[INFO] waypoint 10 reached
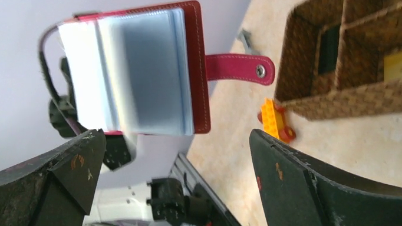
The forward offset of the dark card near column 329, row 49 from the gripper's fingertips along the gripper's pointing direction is 26.7 cm.
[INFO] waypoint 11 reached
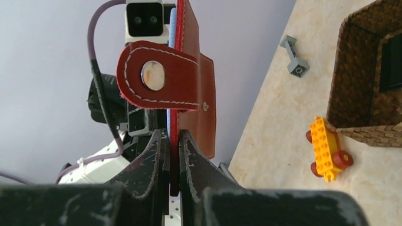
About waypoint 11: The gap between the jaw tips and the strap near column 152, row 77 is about 5.1 cm.
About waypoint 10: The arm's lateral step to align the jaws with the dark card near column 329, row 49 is 26.1 cm right.
